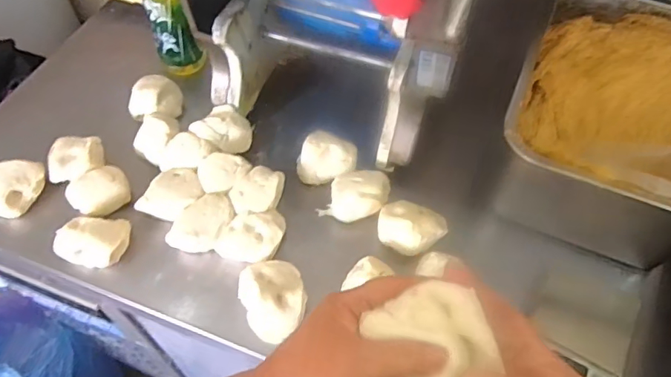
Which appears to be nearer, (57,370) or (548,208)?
(548,208)

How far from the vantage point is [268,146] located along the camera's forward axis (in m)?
0.724

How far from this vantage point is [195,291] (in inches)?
24.20

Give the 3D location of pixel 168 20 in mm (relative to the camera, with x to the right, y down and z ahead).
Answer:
(-240, -241, 721)

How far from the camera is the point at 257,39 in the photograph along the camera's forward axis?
0.672 meters

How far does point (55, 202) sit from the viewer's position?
0.650 m

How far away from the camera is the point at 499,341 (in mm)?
285

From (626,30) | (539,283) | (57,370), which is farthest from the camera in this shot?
(57,370)

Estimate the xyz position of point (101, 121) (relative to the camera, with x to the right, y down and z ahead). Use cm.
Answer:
(-37.2, -10.7, 79.6)

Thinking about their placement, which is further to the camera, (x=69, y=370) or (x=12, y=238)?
(x=69, y=370)

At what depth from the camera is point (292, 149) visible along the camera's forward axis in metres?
0.715

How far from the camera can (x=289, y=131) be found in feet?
2.438

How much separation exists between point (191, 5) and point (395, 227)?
34.3cm

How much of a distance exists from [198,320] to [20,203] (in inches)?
10.70

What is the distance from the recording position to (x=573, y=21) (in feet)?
2.199

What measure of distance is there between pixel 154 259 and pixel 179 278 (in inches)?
1.55

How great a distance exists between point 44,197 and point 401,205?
0.464 m

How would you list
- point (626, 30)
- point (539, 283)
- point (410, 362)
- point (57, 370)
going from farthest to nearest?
1. point (57, 370)
2. point (626, 30)
3. point (539, 283)
4. point (410, 362)

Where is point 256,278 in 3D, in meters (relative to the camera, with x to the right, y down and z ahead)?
(-0.088, 0.100, 0.555)

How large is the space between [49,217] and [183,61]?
0.970 feet

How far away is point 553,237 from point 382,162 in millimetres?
234

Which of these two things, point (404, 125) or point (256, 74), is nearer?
point (404, 125)

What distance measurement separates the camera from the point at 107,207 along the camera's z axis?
63.0 cm
